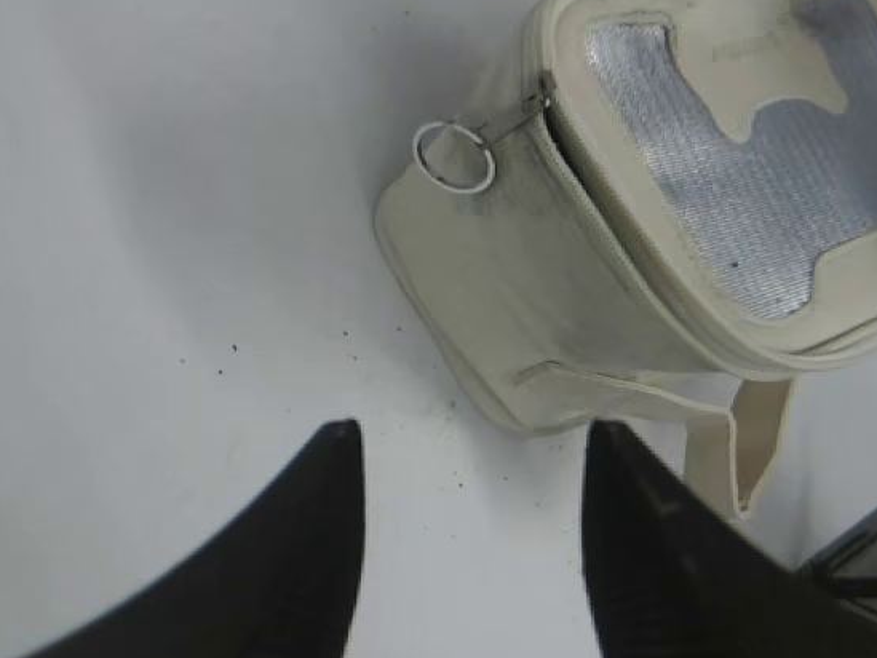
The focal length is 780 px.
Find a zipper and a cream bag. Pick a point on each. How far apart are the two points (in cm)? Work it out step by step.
Zipper: pixel (547, 99), depth ≈ 23.3 cm
Cream bag: pixel (617, 275), depth ≈ 23.1 cm
Gap across the image ≈ 5.6 cm
Depth gap = 23.3 - 23.1 = 0.2 cm
Total distance = sqrt(gap across the image^2 + depth gap^2) = sqrt(5.6^2 + 0.2^2) = 5.6 cm
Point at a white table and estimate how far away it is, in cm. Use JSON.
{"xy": [152, 149], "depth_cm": 32.2}
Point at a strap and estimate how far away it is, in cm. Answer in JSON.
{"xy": [753, 444], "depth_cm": 31.3}
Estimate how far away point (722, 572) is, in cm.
7.7
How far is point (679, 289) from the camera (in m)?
0.227
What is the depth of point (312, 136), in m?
0.356
